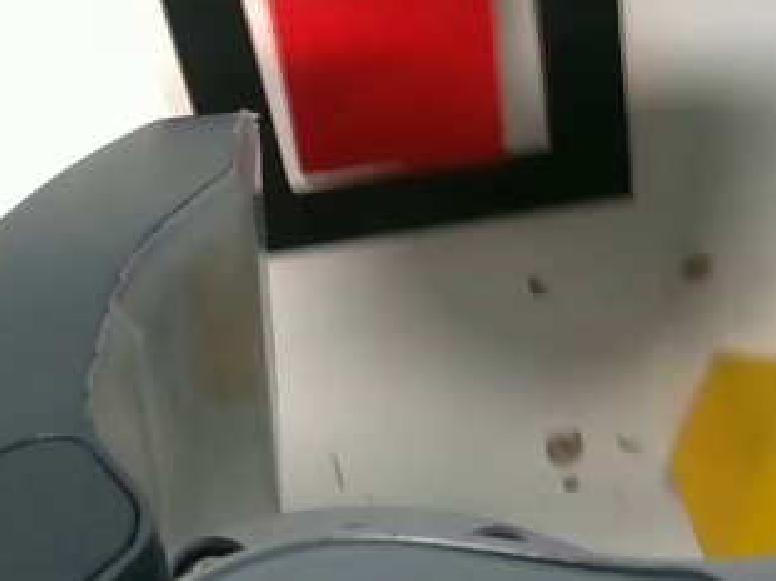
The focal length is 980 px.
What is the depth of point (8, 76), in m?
0.230
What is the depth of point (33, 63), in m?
0.228
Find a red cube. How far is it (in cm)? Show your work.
Position in the image: (384, 13)
Opposite edges: (280, 62), (495, 31)
Apparent size = √((495 - 280)² + (62 - 31)²) = 217 px
Actual size ≈ 3.9 cm
Depth = focal length × actual size / apparent size = 980 × 3.9 / 217 = 17.6 cm
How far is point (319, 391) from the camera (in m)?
0.270
